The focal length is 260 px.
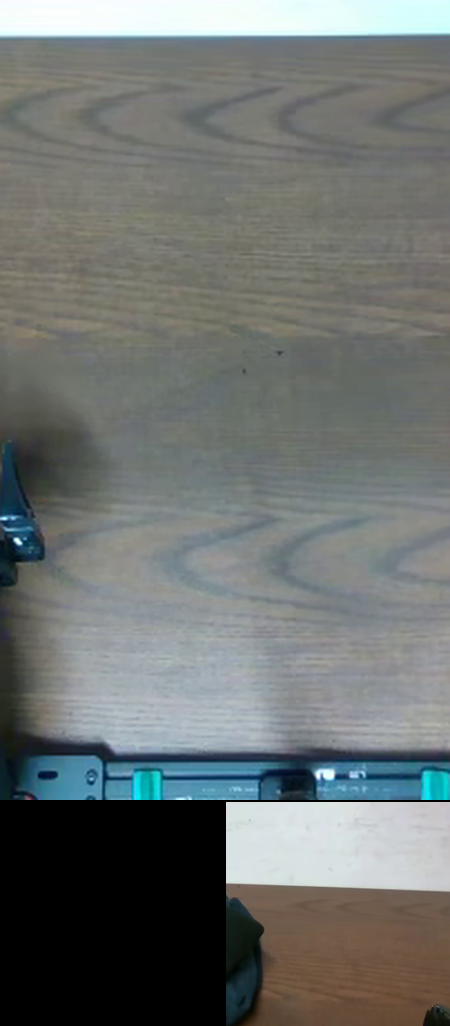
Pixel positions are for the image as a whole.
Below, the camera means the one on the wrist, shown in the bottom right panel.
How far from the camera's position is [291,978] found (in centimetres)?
34.3

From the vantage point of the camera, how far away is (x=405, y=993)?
1.119 ft

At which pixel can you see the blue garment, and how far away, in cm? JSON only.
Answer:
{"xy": [234, 999], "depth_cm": 23.6}

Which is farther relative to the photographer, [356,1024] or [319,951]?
[319,951]

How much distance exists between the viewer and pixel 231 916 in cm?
28.1

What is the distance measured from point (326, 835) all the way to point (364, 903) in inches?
6.63

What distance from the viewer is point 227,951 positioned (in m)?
0.25

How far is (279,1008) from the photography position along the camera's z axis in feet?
0.97

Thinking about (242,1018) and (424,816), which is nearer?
(242,1018)

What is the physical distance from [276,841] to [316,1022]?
0.42 metres

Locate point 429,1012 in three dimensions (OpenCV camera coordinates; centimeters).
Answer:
(3.3, 3.6, 9.8)

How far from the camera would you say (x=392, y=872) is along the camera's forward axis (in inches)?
24.38

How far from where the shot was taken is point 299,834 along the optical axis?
567 millimetres

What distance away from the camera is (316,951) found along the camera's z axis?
0.40m

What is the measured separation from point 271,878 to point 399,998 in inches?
16.14

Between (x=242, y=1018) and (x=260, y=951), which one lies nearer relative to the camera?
(x=242, y=1018)

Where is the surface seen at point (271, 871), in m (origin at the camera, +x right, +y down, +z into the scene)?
(-0.158, -0.100, 0.602)

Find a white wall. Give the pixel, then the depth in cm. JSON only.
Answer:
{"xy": [366, 831], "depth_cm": 57.2}

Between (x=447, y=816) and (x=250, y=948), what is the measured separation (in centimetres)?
49.1
